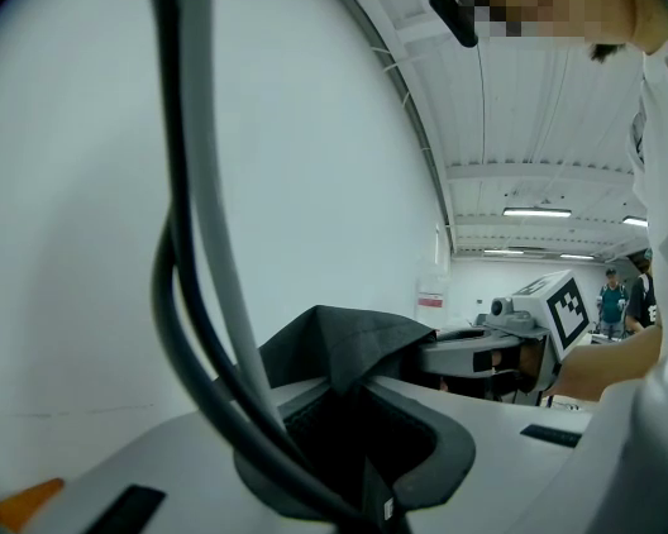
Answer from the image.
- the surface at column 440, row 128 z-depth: 1.61 m.
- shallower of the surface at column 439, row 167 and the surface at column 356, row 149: The surface at column 356, row 149.
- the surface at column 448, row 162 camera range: 2.09 m.
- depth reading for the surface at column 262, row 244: 0.38 m.
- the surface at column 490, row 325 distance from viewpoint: 0.18 m.
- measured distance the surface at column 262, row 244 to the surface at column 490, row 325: 0.40 m.
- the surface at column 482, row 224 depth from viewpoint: 3.32 m.
